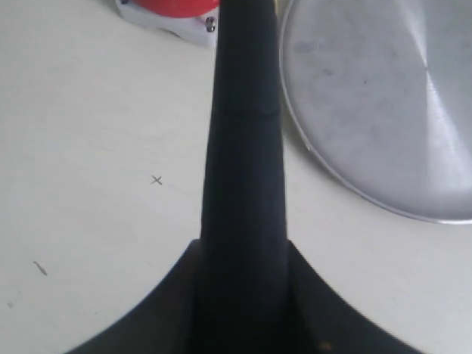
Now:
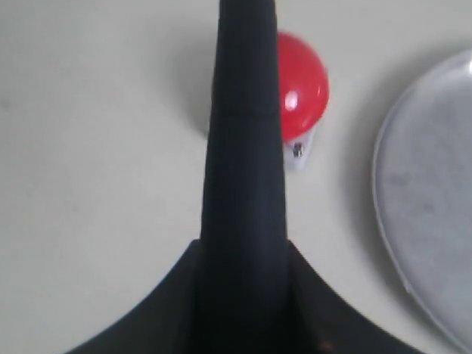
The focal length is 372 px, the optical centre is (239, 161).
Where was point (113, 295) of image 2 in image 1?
[35, 164]
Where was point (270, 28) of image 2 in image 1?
moved
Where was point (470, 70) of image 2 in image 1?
out of view
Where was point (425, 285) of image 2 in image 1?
[321, 140]
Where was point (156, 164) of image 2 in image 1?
[65, 34]
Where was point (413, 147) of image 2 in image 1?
[322, 16]
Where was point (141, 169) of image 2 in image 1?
[49, 39]
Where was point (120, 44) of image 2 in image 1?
out of view
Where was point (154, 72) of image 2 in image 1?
out of view
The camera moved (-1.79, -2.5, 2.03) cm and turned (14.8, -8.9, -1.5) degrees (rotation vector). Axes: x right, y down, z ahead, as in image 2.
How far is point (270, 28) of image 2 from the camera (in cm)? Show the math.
In image 1: it moved, so can't triangulate
Depth by eye ~ 10.6 cm
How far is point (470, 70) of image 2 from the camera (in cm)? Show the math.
In image 1: out of view, so can't triangulate
Depth by eye ~ 32.0 cm
